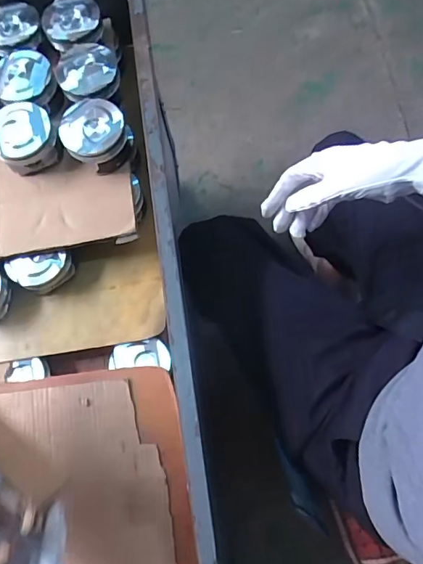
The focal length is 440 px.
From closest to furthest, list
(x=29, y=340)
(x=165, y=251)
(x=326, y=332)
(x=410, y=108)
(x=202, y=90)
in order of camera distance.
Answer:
(x=165, y=251)
(x=326, y=332)
(x=29, y=340)
(x=410, y=108)
(x=202, y=90)

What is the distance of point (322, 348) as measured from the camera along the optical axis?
0.539 meters

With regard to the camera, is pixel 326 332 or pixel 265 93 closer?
pixel 326 332

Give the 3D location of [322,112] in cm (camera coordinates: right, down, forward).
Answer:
(31.1, -47.6, 124.9)

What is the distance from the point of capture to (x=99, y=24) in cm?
65.2

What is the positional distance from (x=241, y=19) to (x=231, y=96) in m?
0.296

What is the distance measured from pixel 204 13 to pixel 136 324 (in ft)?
3.799

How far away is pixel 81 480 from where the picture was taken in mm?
521

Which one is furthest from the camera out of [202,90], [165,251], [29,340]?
[202,90]

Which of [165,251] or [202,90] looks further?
[202,90]

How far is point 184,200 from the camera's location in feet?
4.019

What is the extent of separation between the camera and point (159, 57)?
1278 millimetres

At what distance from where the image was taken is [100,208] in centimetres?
59.7

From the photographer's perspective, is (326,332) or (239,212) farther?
(239,212)

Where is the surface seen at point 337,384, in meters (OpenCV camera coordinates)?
(0.150, 0.121, 0.526)

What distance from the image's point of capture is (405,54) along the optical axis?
1.239m

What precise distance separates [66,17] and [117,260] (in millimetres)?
354

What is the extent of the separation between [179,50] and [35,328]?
994 mm

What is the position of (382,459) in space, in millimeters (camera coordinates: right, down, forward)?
(161, 167, 418)

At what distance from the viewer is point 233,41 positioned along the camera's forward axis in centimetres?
135.4

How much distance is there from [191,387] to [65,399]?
23.6 centimetres

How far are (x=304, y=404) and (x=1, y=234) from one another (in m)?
0.453

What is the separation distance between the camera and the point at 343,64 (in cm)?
124.8
